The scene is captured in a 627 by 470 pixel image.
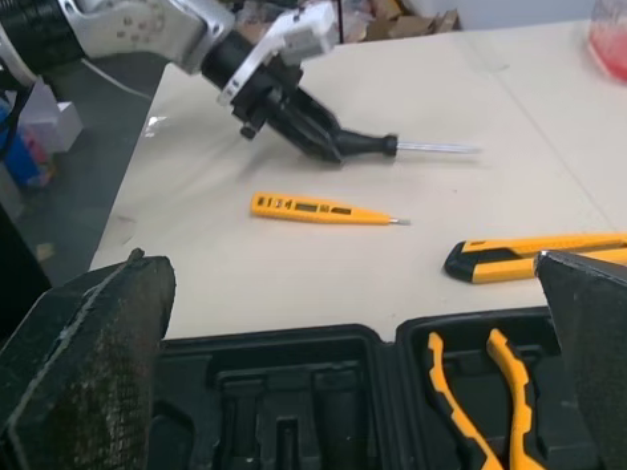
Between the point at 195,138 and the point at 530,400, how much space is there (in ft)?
1.285

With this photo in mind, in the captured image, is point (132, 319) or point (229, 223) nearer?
point (132, 319)

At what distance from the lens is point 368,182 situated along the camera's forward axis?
0.440 m

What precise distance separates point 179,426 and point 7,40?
0.290 m

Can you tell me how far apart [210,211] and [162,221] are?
0.039 m

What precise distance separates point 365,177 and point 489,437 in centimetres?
25.2

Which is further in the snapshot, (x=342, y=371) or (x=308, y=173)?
(x=308, y=173)

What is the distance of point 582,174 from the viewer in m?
0.436

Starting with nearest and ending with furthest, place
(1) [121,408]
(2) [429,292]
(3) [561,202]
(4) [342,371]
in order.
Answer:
(1) [121,408] → (4) [342,371] → (2) [429,292] → (3) [561,202]

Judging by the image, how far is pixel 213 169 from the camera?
47.4 centimetres

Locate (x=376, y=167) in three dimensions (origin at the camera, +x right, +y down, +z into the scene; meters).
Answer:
(0.055, -0.059, 0.457)

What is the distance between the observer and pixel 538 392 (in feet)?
0.841

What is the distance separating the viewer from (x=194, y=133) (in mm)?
530

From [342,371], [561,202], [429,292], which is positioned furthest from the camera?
[561,202]

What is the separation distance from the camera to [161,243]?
0.403 meters

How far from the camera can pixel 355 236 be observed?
391 mm

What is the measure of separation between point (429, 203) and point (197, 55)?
0.732ft

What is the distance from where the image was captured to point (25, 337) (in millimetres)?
63

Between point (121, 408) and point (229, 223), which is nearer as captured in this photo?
point (121, 408)

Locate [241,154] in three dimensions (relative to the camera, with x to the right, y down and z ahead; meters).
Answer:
(-0.068, -0.075, 0.488)

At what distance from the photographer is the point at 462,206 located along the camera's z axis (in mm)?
411

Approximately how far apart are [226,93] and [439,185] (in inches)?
7.45

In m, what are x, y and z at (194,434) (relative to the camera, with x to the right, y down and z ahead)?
(-0.060, 0.100, 0.263)
